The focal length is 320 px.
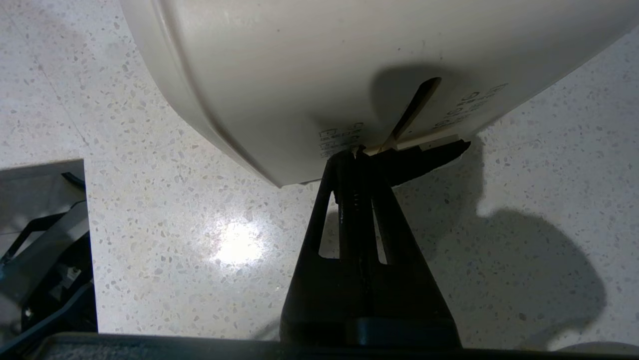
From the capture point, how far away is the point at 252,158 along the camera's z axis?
103mm

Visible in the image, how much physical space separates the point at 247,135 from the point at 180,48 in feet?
0.090

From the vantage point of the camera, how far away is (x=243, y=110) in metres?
0.071

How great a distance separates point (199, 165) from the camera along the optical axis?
222mm

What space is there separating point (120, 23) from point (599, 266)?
37.9cm

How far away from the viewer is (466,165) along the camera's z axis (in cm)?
22.4

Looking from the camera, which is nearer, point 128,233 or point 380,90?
point 380,90

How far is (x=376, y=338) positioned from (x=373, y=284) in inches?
0.55

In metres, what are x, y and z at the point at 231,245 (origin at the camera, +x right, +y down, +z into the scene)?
(-0.062, 0.044, 0.219)

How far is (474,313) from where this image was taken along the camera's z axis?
8.54 inches

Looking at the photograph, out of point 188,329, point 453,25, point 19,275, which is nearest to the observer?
point 453,25

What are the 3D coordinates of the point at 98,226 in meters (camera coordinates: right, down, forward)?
(-0.155, 0.031, 0.219)

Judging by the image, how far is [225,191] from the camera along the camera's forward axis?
0.221m

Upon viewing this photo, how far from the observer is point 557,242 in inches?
8.68

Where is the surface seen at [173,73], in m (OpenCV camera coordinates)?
(-0.031, -0.022, 0.065)

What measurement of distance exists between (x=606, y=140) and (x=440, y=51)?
24.1 centimetres

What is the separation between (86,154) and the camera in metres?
0.222

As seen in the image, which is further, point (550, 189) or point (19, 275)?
point (19, 275)

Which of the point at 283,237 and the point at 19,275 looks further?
the point at 19,275

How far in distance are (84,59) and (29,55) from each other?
39 millimetres

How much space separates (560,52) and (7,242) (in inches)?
57.02

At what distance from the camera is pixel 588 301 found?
8.57 inches

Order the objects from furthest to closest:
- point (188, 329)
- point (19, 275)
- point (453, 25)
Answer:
point (19, 275), point (188, 329), point (453, 25)
